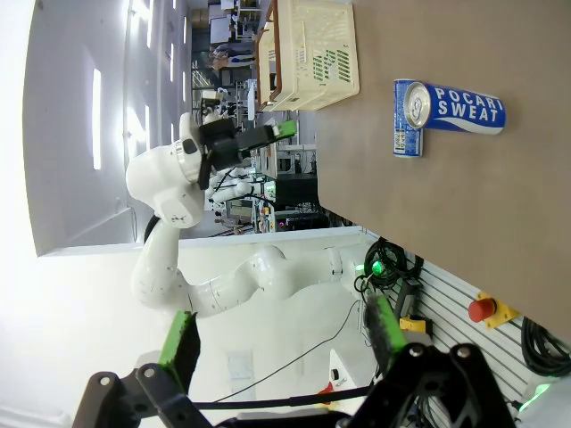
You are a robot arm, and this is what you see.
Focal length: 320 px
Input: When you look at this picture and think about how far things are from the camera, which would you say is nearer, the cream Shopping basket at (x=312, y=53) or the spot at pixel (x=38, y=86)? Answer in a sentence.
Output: The cream Shopping basket at (x=312, y=53) is closest.
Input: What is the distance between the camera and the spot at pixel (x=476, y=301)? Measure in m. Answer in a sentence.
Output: It's 0.46 m away.
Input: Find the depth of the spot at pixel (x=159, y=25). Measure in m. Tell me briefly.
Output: 4.76 m from the camera.
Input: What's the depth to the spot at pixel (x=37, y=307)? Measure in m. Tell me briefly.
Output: 1.75 m from the camera.
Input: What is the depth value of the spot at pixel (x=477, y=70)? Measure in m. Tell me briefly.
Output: Somewhere near 0.35 m.
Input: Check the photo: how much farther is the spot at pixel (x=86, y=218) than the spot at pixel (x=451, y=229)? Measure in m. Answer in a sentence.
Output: The gap is 2.15 m.
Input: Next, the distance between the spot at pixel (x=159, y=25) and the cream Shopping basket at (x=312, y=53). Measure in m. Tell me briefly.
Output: Around 5.64 m.
